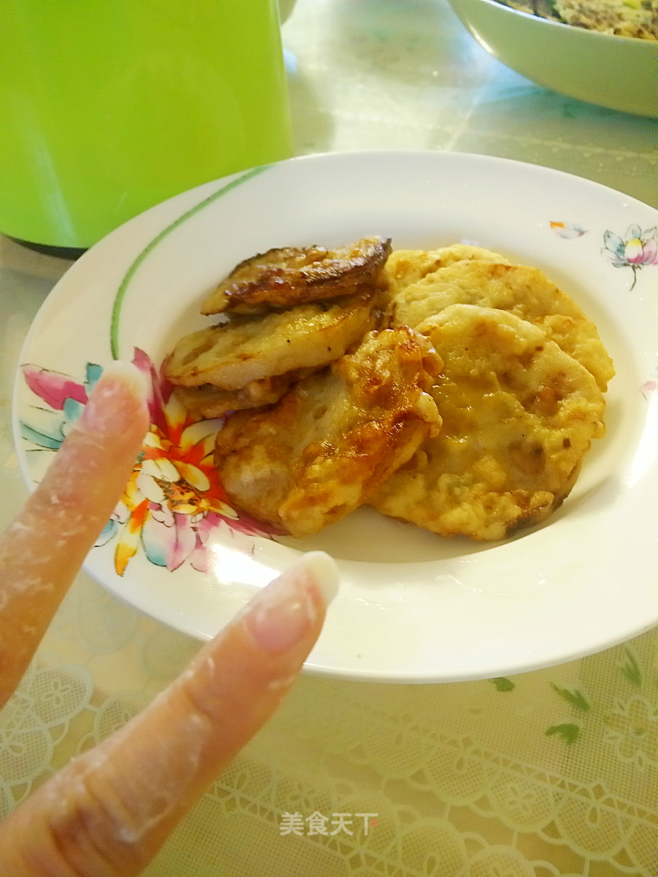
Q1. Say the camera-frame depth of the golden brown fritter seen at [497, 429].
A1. 28.2 centimetres.

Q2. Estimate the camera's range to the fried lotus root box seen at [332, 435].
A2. 27.0 centimetres.

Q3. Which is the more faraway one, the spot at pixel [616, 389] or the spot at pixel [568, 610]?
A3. The spot at pixel [616, 389].

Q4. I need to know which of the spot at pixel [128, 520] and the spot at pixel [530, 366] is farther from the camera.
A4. The spot at pixel [530, 366].

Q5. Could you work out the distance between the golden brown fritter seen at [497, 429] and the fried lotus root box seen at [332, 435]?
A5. 5.5 centimetres.

